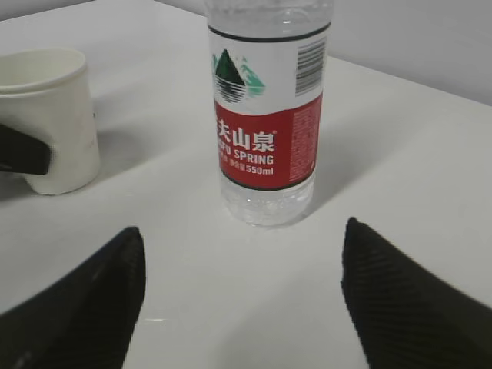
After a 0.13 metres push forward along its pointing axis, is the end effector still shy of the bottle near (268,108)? no
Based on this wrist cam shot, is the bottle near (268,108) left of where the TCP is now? no
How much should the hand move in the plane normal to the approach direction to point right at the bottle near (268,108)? 0.015 metres to the right / 0.022 metres up
